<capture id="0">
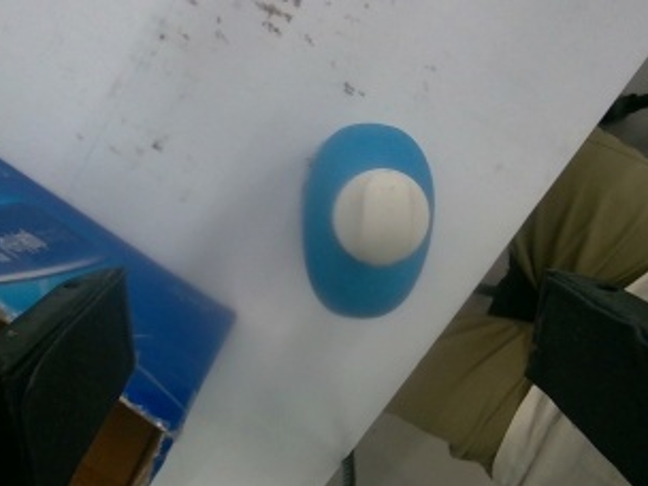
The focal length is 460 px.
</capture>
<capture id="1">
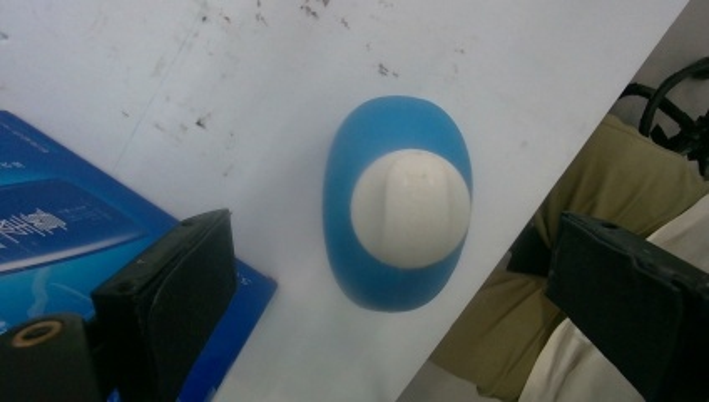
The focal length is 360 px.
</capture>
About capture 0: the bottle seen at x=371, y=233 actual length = 8 centimetres
